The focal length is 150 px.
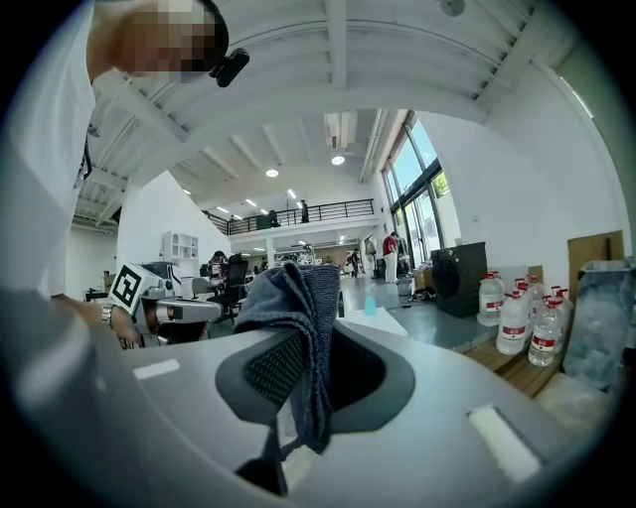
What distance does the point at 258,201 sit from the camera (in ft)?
24.868

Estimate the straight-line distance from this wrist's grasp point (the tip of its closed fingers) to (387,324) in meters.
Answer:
0.808

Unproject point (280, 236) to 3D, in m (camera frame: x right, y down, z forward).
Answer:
(-1.904, -0.543, 7.297)

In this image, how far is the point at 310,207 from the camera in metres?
7.241

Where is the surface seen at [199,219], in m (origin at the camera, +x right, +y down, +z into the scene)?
(-3.722, -0.864, 3.897)

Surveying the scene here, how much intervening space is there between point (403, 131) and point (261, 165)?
6.444m

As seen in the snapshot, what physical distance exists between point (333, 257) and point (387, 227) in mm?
3424

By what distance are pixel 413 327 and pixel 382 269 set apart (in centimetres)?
440.4

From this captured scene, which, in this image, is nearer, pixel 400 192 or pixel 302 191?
pixel 400 192

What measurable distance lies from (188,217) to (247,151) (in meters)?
4.171

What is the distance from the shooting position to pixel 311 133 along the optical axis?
5.001 metres

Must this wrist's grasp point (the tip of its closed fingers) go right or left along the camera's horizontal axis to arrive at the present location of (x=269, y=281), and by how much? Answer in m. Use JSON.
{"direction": "left", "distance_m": 0.030}

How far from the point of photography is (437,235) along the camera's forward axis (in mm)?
3064

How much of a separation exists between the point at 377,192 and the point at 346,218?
71.30 inches

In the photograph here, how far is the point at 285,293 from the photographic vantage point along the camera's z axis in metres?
0.102

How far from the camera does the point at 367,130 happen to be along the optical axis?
4395 millimetres

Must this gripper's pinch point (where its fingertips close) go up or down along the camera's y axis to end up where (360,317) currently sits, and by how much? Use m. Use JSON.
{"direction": "down", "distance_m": 0.398}

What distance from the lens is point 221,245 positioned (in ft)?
16.559

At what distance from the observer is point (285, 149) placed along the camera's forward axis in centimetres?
588.5

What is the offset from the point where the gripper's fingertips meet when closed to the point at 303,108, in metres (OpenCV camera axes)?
(-0.149, -1.457, 1.079)

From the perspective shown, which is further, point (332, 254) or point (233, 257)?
point (332, 254)

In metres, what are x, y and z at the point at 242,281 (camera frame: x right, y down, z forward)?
(-1.286, 0.573, 2.345)

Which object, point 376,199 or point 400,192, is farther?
point 376,199

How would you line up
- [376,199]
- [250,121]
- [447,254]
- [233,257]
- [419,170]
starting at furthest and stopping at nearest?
[376,199] > [419,170] > [233,257] > [447,254] > [250,121]

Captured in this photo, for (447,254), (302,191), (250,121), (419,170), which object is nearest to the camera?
(250,121)

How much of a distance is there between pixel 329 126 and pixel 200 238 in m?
5.421

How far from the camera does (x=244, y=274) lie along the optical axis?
2400mm
